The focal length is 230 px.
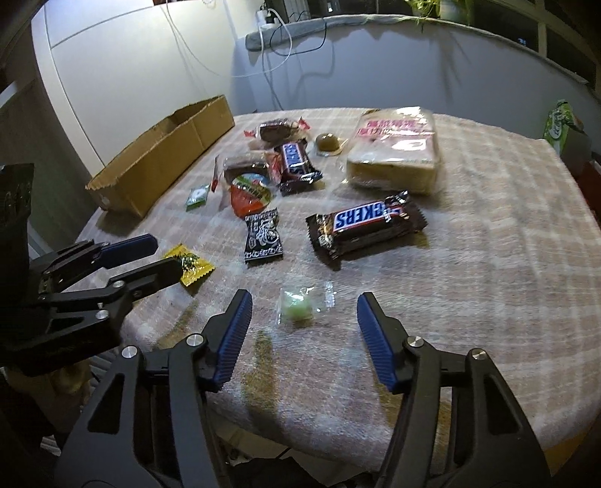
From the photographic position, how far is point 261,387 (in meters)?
0.110

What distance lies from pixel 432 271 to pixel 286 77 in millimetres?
820

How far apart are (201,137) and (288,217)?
23.1cm

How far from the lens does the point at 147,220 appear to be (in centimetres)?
24.0

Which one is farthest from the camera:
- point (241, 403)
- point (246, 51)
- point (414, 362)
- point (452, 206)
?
point (246, 51)

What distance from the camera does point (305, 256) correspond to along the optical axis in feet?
0.537

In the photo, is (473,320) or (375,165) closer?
(473,320)

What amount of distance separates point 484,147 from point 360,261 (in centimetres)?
24.8

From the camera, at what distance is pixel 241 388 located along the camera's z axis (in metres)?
0.111

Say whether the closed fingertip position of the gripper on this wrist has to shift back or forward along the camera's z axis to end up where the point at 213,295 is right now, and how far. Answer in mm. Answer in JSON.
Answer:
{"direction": "forward", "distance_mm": 28}

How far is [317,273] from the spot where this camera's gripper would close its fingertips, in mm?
29

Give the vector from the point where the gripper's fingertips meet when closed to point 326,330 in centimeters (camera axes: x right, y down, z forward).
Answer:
(1.3, 1.8, -0.2)

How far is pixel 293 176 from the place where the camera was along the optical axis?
216 millimetres

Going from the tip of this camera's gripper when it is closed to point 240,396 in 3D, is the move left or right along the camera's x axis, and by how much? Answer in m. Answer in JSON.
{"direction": "left", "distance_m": 0.036}

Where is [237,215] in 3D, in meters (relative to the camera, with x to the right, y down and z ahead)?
(-0.060, -0.020, 0.207)

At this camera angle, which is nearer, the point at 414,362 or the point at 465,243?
the point at 414,362

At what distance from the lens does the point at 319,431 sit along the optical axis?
89 millimetres

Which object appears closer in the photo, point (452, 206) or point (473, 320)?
point (473, 320)

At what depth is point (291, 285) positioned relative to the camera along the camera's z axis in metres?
0.151

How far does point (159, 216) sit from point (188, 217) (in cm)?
5.4

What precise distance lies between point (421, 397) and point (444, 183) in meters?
0.198

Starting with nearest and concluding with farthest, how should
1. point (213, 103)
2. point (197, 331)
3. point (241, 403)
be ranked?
1. point (241, 403)
2. point (197, 331)
3. point (213, 103)

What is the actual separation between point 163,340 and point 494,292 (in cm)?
23.4

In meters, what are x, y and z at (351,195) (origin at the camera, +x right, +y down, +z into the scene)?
(0.044, -0.037, 0.200)

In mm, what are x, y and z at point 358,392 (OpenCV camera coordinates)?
(30, 82, 100)

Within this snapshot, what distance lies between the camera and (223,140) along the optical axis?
1.132 feet

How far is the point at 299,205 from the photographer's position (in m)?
0.202
